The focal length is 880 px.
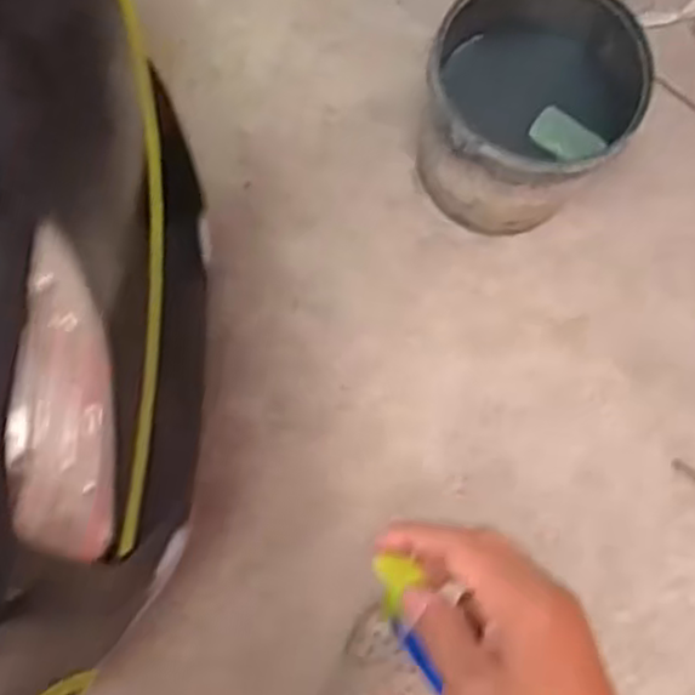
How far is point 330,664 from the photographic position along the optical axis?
49.78 inches

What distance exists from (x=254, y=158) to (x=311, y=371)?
1.245 ft

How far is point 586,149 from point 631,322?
0.351m

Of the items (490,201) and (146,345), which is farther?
(490,201)

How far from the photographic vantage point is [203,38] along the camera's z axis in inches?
61.61

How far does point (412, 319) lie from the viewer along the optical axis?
1394mm

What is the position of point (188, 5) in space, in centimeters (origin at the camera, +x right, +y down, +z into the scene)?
(-28.8, -62.0, 157.4)

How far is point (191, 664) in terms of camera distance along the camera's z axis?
1.227 metres

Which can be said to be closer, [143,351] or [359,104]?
[143,351]

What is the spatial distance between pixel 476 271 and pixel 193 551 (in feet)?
2.051

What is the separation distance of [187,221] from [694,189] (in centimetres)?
97.8

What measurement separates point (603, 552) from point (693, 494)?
0.168m

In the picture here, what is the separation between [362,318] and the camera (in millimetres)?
1393

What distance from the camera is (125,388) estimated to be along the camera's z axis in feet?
2.161

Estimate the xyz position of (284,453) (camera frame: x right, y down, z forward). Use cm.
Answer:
(-9.8, 16.4, 137.3)

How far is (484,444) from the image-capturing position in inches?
52.62

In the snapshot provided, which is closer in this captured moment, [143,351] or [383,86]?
[143,351]

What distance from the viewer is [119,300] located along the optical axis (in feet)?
2.105

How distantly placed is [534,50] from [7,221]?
1028mm

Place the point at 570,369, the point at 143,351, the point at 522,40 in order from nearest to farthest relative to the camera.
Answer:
the point at 143,351, the point at 522,40, the point at 570,369

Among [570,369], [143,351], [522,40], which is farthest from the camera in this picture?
[570,369]

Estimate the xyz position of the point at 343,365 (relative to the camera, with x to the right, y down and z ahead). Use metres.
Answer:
(-0.006, 0.028, 1.363)

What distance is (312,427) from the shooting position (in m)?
1.365
